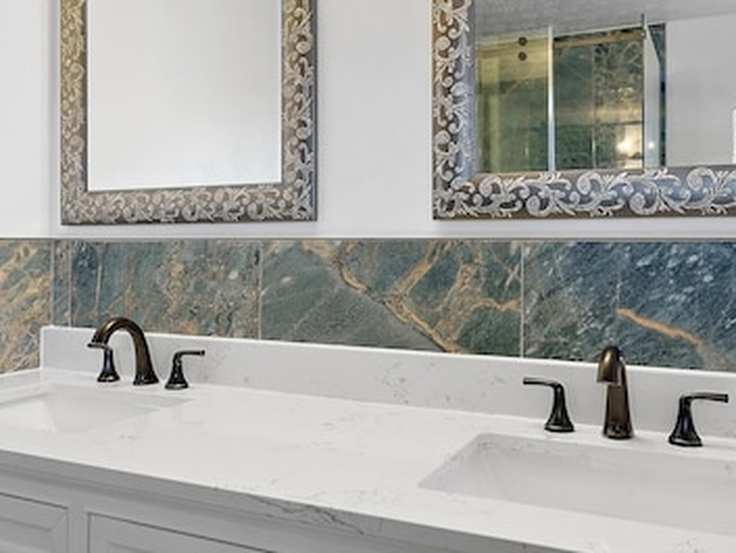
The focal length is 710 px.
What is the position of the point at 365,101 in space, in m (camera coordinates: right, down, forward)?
(0.00, -0.39, 1.56)

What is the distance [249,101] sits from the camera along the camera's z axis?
168 cm

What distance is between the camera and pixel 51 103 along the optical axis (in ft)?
6.42

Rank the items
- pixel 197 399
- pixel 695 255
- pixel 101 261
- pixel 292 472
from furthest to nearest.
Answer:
pixel 101 261, pixel 197 399, pixel 695 255, pixel 292 472

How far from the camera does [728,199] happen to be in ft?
4.04

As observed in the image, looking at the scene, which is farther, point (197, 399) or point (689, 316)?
point (197, 399)

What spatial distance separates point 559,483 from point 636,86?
0.73 meters

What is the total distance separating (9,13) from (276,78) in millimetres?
758

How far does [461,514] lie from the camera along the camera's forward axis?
2.93 ft

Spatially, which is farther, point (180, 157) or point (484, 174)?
point (180, 157)

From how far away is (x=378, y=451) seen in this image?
117 centimetres

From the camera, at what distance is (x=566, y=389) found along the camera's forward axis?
52.7 inches

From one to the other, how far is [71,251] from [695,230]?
154cm

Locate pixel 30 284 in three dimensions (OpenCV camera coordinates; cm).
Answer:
(-88, 2, 190)

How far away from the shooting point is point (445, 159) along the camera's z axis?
1453 millimetres

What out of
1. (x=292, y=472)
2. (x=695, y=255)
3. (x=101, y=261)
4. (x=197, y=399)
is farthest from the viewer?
(x=101, y=261)

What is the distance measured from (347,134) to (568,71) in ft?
1.63

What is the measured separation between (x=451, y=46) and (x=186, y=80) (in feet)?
2.33

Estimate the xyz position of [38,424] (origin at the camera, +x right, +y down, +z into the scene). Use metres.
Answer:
(-0.76, 0.34, 1.69)

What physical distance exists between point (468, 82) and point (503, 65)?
0.08 m

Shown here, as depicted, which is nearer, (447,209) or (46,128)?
(447,209)

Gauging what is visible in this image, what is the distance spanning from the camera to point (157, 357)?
5.86ft

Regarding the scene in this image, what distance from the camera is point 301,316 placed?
5.33ft
